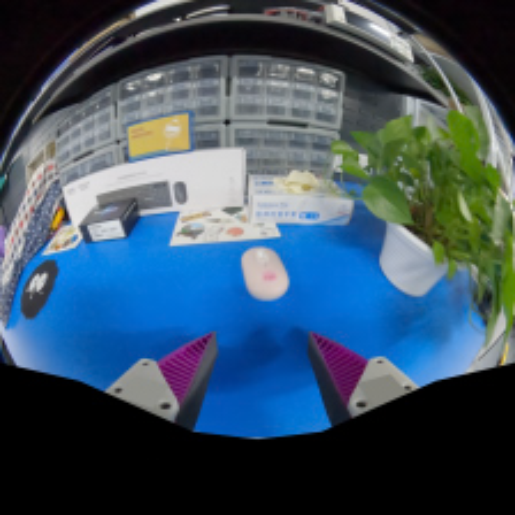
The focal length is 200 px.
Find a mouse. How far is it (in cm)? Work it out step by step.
Position in the image: (265, 277)
Edge pixels: (244, 280), (283, 267)
Span in the image = sqrt((283 - 244)^2 + (280 - 267)^2) = 41 px
Physical span: about 5.7 cm
Depth = focal length * physical span / span in the image = 200 * 5.7 / 41 = 27.8 cm
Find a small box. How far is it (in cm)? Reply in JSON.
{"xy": [325, 205], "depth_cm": 39.3}
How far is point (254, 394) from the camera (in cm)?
17.3
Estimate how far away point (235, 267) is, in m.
0.32
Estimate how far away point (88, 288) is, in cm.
25.8
